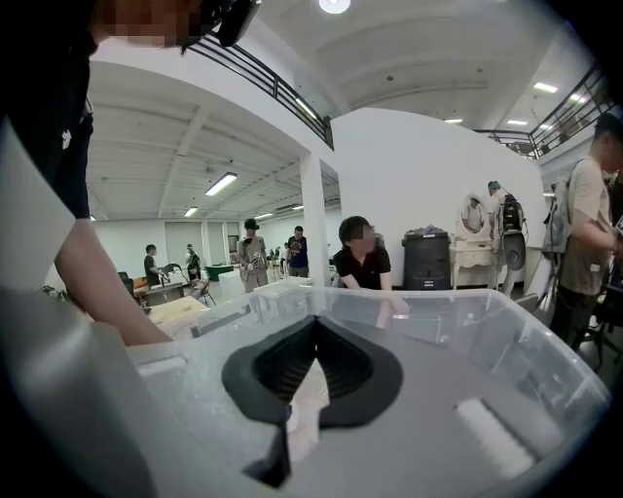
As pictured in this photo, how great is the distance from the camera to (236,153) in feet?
6.625

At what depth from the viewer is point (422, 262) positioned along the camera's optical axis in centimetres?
153.0

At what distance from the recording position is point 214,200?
3.991 meters

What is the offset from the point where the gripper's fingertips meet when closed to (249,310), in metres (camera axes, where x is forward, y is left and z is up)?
(0.283, 0.184, -0.140)

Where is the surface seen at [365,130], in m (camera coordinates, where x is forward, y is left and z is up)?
(2.357, -0.984, 2.227)

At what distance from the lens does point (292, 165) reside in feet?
8.900

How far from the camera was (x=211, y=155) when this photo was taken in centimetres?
189.1

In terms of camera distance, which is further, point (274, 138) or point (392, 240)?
point (392, 240)

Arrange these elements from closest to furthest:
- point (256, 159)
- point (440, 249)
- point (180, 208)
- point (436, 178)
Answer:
1. point (440, 249)
2. point (436, 178)
3. point (256, 159)
4. point (180, 208)

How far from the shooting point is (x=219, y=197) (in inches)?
151.05

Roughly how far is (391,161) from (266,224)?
5181mm

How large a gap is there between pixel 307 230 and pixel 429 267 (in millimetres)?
1682

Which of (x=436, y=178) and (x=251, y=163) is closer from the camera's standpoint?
(x=436, y=178)

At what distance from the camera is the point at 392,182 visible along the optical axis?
88.62 inches

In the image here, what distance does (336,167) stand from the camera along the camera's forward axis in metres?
2.708

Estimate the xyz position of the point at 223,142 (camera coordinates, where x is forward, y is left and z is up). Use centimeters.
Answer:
(167.9, 133.0, 149.5)

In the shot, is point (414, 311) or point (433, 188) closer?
point (414, 311)

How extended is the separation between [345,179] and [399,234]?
4.732 feet

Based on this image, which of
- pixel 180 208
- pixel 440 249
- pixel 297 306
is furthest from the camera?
pixel 180 208

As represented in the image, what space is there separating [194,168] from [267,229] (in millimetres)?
4040

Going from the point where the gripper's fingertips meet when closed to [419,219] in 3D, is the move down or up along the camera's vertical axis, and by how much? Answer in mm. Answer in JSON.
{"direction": "up", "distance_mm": 473}

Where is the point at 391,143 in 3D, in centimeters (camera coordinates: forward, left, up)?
(216.0, -138.2, 183.1)

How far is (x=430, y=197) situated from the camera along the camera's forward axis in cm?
196.5

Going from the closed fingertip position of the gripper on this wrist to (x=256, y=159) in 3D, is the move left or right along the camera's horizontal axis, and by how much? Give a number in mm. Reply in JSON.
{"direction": "left", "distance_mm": 1045}

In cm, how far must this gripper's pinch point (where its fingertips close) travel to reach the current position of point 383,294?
28.0

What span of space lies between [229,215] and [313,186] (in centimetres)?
441.0

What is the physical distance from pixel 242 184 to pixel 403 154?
355.1cm
